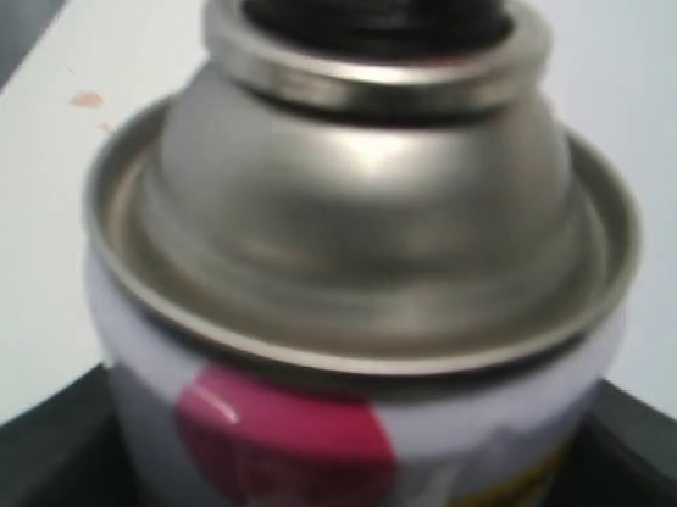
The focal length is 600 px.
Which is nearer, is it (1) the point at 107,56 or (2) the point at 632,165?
(2) the point at 632,165

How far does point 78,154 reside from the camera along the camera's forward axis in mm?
317

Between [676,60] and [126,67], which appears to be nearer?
[676,60]

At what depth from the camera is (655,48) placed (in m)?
0.199

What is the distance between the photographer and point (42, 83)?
336 millimetres

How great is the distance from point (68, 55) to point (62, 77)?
0.042ft

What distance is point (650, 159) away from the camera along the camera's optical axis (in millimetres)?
198

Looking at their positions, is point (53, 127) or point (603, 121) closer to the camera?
point (603, 121)

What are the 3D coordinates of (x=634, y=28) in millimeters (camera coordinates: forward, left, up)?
(202, -100, 76)

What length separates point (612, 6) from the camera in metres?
0.205

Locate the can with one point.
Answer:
[356, 239]

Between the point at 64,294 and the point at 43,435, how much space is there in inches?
10.12

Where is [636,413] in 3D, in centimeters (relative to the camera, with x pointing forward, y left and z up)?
(8.3, -4.0, -2.1)

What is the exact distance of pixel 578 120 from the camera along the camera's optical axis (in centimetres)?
20.8

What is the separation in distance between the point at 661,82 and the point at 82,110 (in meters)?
0.273

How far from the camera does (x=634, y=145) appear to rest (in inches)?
7.88

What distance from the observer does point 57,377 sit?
30.4 centimetres

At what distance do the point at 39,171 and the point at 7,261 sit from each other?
0.172ft
